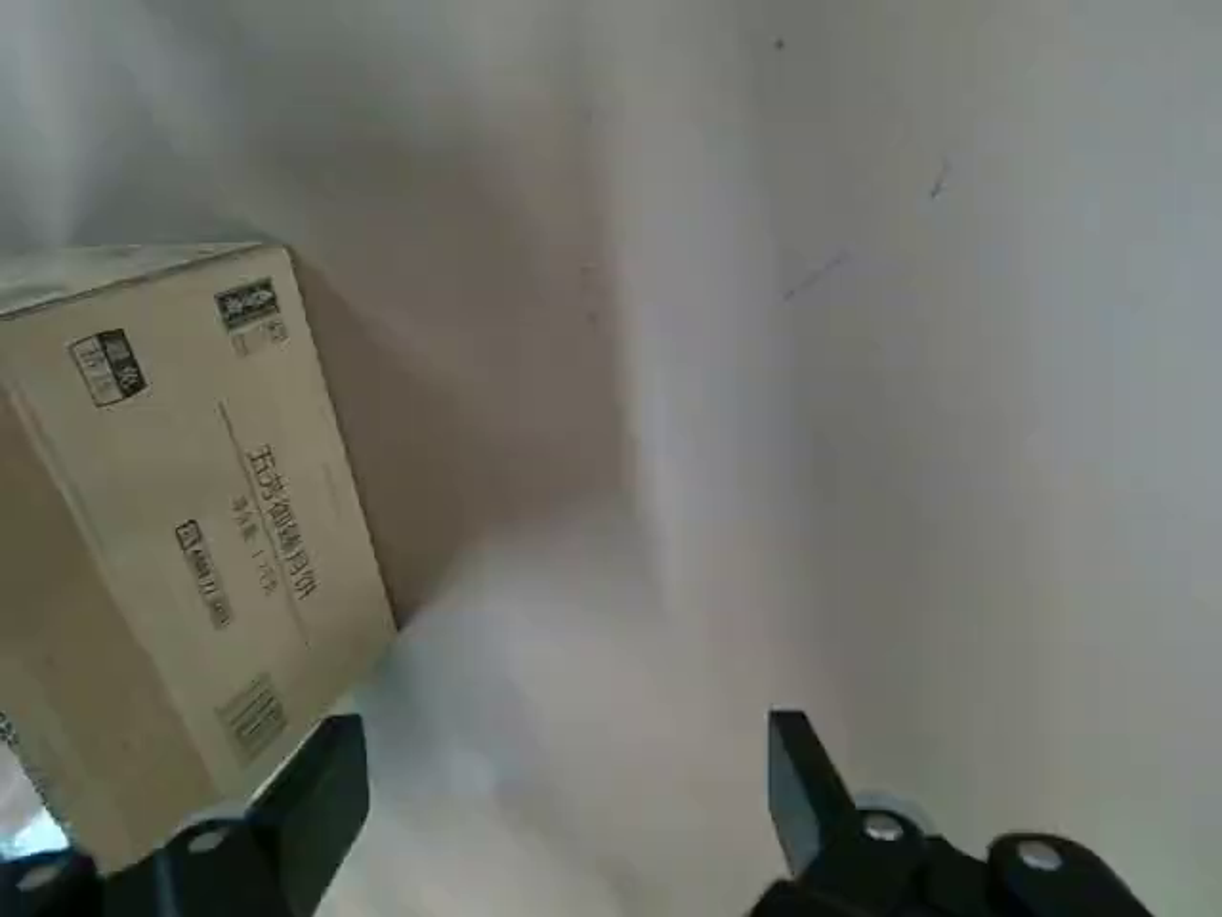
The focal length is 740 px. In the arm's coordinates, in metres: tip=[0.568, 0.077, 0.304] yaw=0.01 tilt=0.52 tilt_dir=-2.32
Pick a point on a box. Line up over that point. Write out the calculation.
Box: at (153, 556)
Where the gripper would land: (800, 322)
Error right in the picture: about -0.334 m
Error up in the picture: about -0.130 m
Picture right, in the arm's axes = (cos(yaw), sin(yaw)) = (cos(0.01), sin(0.01)) = (1.000, 0.010)
Picture up, in the arm's axes = (-sin(yaw), cos(yaw)) = (-0.010, 1.000)
Move = error right * picture right + error up * picture up = -0.334 * (1.000, 0.010) + (-0.130) * (-0.010, 1.000) = (-0.333, -0.133) m
Target = tip + move = (0.568, 0.077) + (-0.333, -0.133) = (0.235, -0.056) m
Distance to move = sqrt((-0.333)^2 + (-0.133)^2) = 0.359 m
Already lined up (within 0.02 m)? 0.359 >= 0.02, so no
